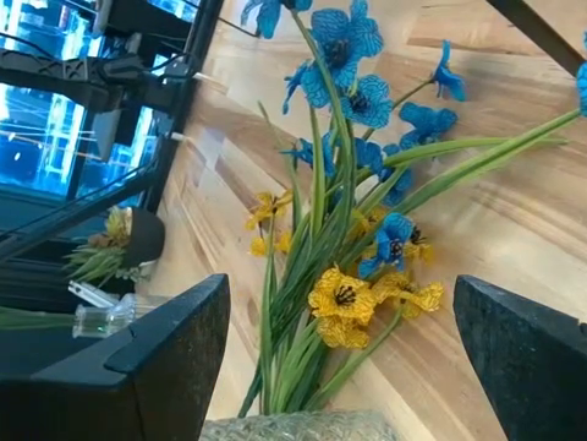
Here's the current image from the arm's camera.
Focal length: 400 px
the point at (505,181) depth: 7.1 in.
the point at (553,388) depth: 2.7 in.
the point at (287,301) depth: 9.5 in.
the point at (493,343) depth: 3.4 in.
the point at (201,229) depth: 20.3 in.
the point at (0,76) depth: 22.1 in.
